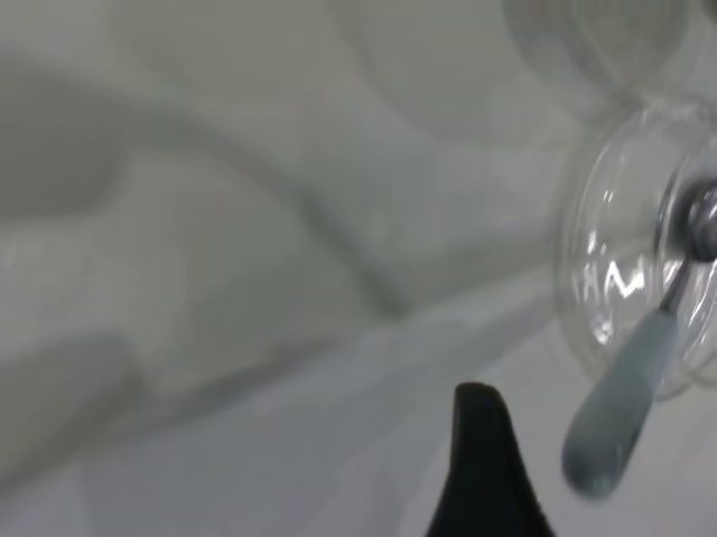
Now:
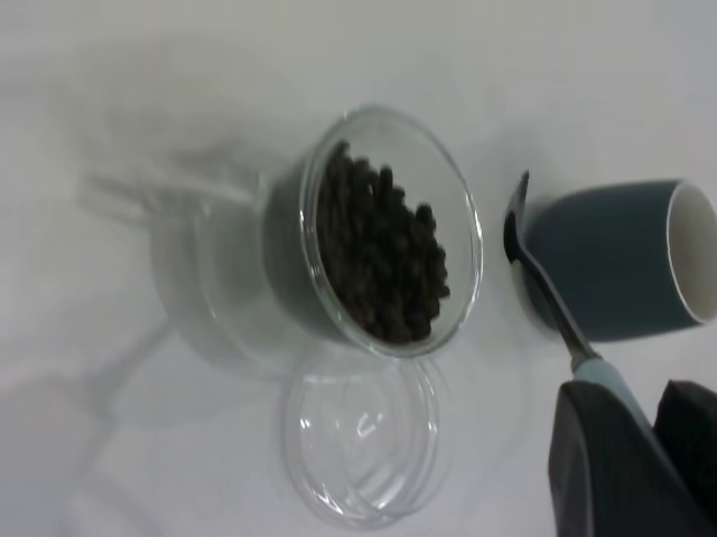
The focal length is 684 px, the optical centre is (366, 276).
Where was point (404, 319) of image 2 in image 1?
out of view
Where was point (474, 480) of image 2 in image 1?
out of view
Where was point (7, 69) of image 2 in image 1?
out of view
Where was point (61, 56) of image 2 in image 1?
out of view
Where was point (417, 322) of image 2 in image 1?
out of view
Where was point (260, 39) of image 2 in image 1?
out of view
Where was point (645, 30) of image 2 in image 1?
out of view
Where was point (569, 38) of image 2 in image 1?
out of view
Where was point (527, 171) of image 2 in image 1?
out of view
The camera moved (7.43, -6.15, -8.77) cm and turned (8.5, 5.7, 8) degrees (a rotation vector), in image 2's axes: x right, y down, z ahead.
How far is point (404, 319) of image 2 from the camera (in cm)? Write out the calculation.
Same point in image 1: out of view, so can't triangulate
Depth ~ 24.9 cm
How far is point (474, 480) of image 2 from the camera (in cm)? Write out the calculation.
Same point in image 1: out of view, so can't triangulate
Depth ~ 36.6 cm
